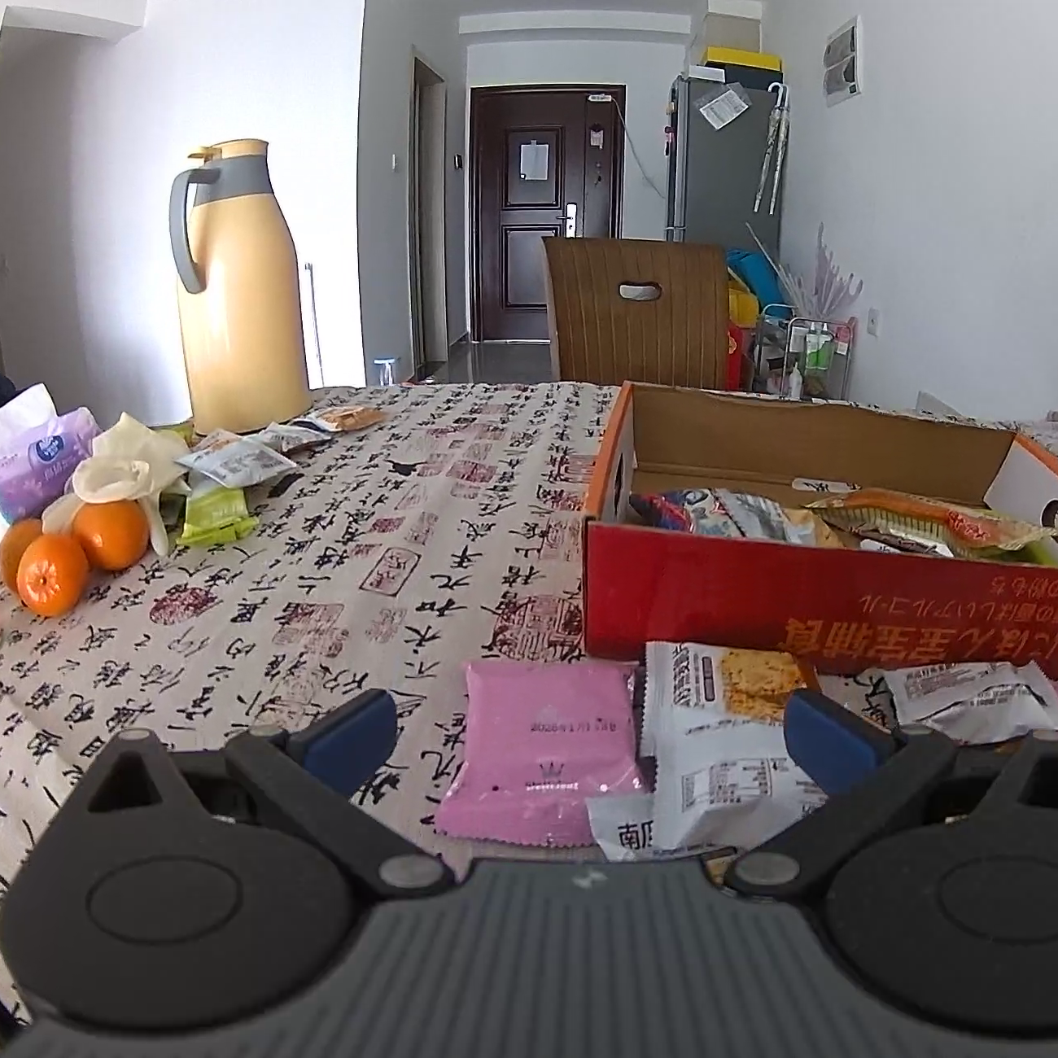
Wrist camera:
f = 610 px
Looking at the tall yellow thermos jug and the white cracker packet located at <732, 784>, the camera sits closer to the white cracker packet.
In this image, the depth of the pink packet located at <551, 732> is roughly 8.1 inches.
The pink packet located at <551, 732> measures 2.2 inches across.
